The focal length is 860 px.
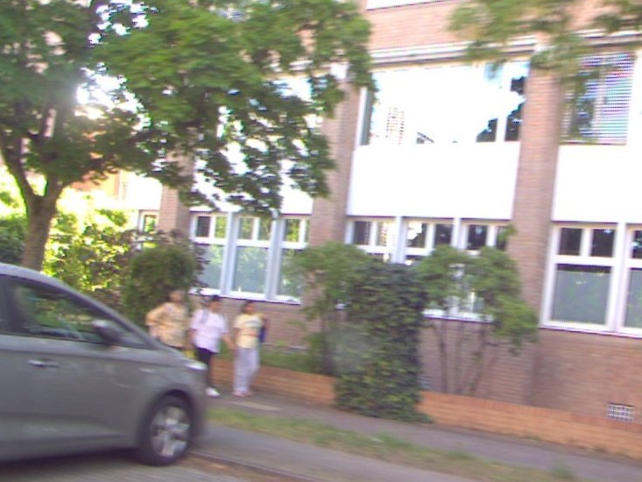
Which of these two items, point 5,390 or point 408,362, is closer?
point 5,390

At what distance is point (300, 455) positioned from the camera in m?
8.69

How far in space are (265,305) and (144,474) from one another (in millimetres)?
15084

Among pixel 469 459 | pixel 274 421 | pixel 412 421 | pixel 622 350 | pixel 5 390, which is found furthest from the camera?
pixel 622 350

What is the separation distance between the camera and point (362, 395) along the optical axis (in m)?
13.4

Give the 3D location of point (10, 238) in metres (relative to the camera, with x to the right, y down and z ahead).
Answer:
(-6.91, 0.04, 21.00)

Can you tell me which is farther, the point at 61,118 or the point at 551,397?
the point at 551,397

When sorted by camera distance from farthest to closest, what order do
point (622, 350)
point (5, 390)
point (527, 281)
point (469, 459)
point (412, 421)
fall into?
1. point (527, 281)
2. point (622, 350)
3. point (412, 421)
4. point (469, 459)
5. point (5, 390)

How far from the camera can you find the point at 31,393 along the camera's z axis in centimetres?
674

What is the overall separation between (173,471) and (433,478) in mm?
2385

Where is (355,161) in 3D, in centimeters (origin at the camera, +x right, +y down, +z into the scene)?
(88, -183, 2147)

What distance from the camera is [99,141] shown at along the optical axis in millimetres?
17593

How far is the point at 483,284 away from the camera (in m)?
14.7

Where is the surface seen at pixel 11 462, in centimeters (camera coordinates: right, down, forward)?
(-225, 158, 662)

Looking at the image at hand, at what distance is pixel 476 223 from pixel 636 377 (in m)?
5.06

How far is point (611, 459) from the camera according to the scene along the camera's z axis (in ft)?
36.0

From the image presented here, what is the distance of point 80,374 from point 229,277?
1682 cm

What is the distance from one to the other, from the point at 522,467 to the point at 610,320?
27.4 feet

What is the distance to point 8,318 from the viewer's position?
22.2 ft

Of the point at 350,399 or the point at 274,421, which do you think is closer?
the point at 274,421

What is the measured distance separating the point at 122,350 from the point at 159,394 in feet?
1.80

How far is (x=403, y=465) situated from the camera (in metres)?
8.72

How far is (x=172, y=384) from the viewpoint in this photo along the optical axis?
787cm
